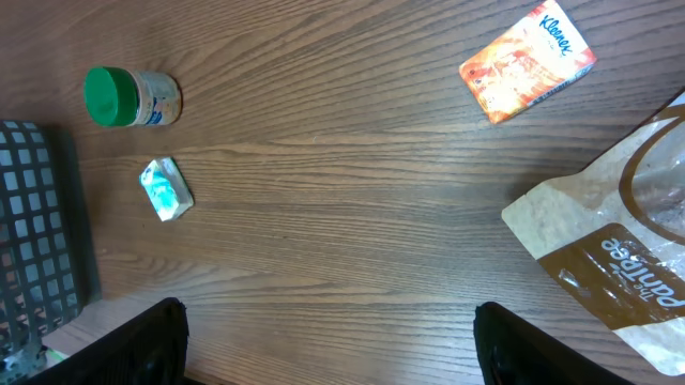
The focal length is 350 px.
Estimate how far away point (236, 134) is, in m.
0.42
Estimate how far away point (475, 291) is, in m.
0.32
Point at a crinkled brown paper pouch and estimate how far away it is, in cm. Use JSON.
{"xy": [595, 222], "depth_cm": 22.3}
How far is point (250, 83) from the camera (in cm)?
39.2
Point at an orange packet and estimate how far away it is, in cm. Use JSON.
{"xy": [538, 58], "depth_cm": 23.7}
